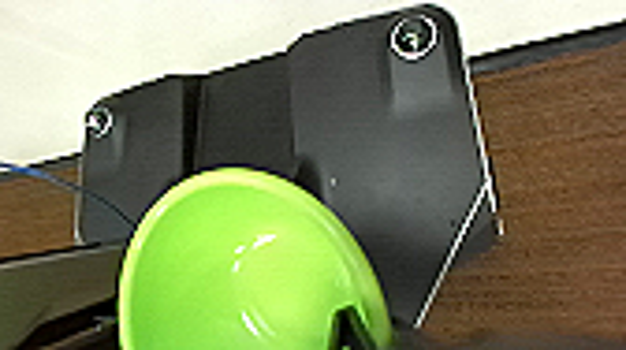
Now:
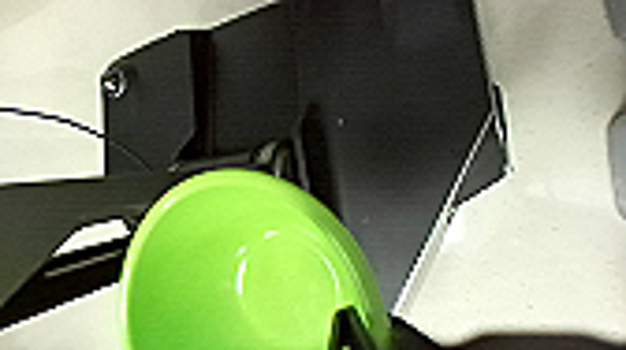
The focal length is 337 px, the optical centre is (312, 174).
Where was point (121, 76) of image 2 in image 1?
[106, 114]
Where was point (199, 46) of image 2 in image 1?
[192, 91]
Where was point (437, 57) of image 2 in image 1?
[433, 124]
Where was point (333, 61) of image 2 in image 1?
[329, 119]
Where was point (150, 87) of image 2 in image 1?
[138, 128]
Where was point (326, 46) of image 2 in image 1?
[322, 104]
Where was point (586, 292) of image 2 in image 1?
out of view
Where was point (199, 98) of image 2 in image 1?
[188, 144]
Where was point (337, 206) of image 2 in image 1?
hidden
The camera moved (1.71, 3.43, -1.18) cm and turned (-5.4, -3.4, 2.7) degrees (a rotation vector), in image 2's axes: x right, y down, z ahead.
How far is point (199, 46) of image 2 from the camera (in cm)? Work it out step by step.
Match in image 1: (192, 91)
Lens distortion: small
With the camera's turn undone = (192, 91) rotated by (5.4, 3.4, -2.7) degrees = (207, 64)
Disparity in y = 64 - 46 = 18 px
Pixels from centre = 64 - 174 = -110 px
Depth = (focal length * move down - pixels from centre * move ahead) / disparity = (337 * 3.43 - (-110) * (-1.18)) / 18 = (1155.91 - 129.8) / 18 = 1026.11 / 18 = 57.0 cm
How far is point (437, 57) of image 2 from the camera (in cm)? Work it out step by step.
Match in image 1: (433, 124)
Lens distortion: small
With the camera's turn undone = (433, 124) rotated by (5.4, 3.4, -2.7) degrees = (455, 83)
Disparity in y = 83 - 57 = 26 px
Pixels from centre = 83 - 174 = -91 px
Depth = (focal length * move down - pixels from centre * move ahead) / disparity = (337 * 3.43 - (-91) * (-1.18)) / 26 = (1155.91 - 107.38) / 26 = 1048.53 / 26 = 40.3 cm
